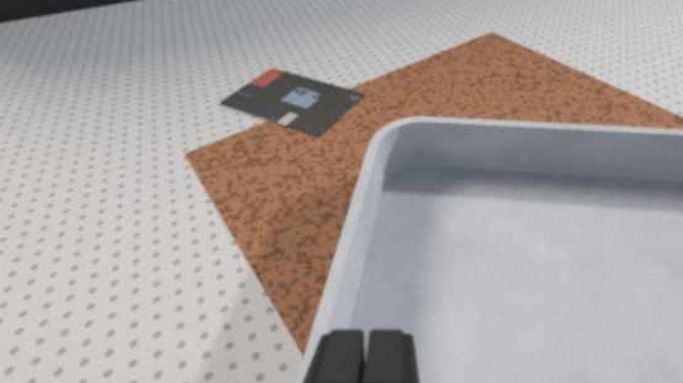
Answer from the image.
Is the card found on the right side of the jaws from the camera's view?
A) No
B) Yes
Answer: A
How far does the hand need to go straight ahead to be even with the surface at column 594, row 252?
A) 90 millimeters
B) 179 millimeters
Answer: A
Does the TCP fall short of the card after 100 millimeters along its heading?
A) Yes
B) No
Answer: A
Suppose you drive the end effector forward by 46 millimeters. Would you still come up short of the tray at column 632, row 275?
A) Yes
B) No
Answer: A
